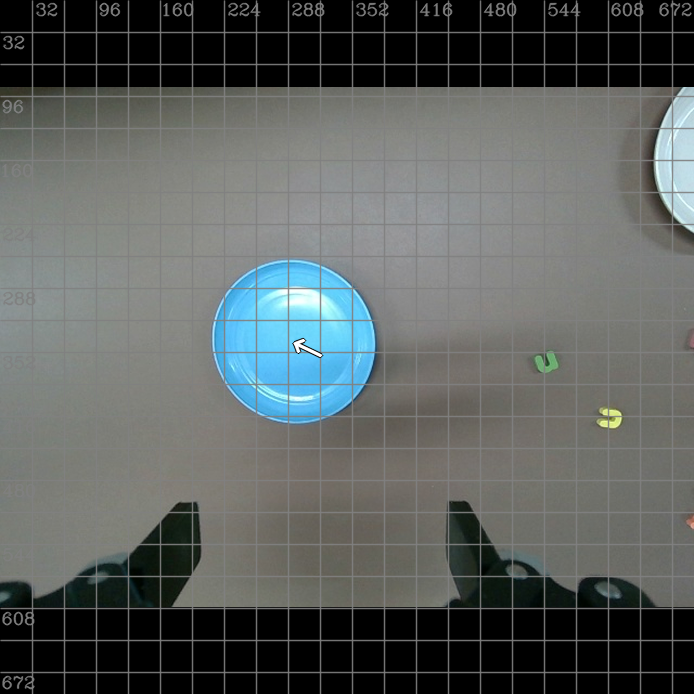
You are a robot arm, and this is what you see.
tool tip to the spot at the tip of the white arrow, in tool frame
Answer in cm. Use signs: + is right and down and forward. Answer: [-5.9, -4.1, 36.5]
